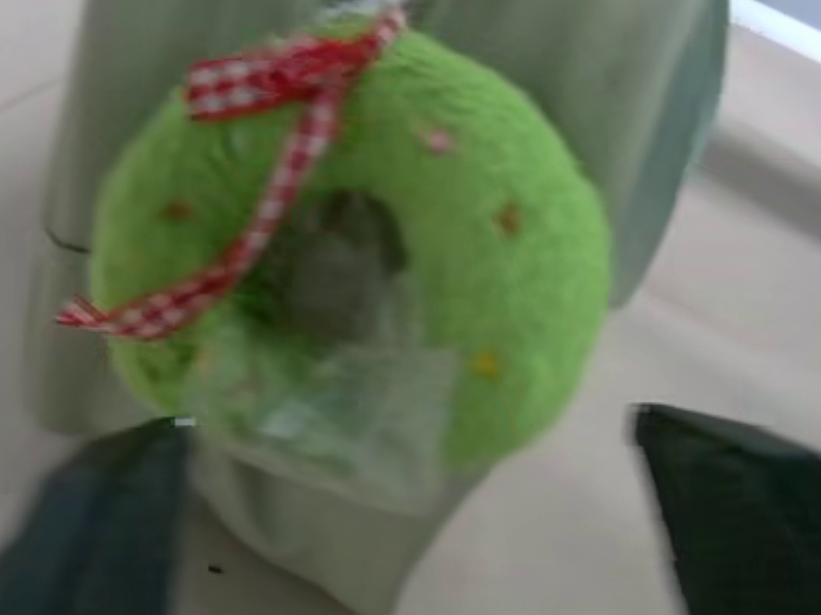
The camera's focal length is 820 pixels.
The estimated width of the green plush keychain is 6.5 cm.
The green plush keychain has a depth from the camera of 10.1 cm.
